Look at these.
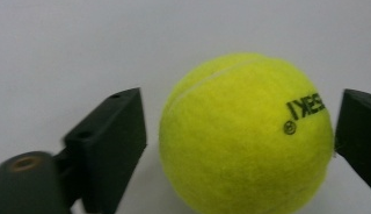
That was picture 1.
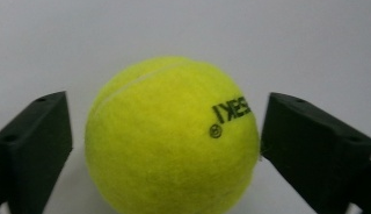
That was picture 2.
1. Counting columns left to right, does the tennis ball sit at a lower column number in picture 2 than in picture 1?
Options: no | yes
yes
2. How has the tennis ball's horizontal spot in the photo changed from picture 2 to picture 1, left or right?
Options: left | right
right
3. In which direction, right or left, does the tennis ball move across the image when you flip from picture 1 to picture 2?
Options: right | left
left
